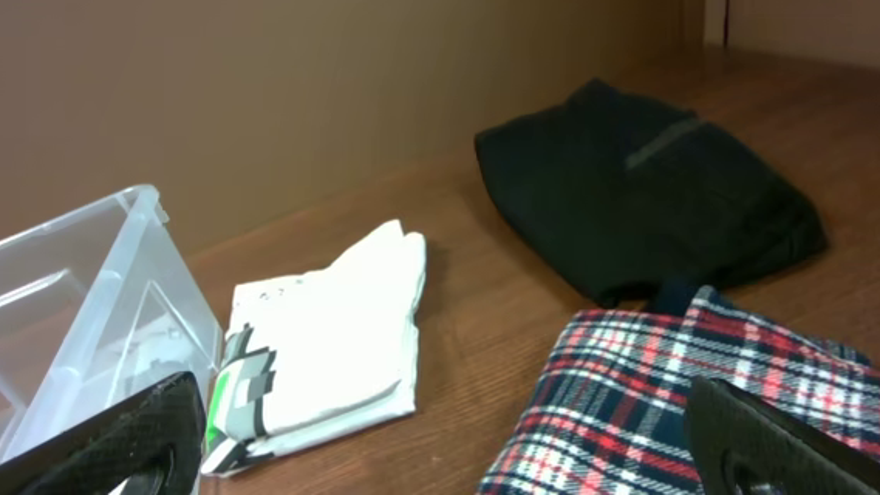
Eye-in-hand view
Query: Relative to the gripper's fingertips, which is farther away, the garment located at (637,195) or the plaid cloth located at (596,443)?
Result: the garment
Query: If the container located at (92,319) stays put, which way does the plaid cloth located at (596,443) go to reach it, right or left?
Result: left
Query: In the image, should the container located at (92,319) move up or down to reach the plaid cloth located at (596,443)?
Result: down
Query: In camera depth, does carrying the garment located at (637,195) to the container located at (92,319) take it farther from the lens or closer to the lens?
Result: closer
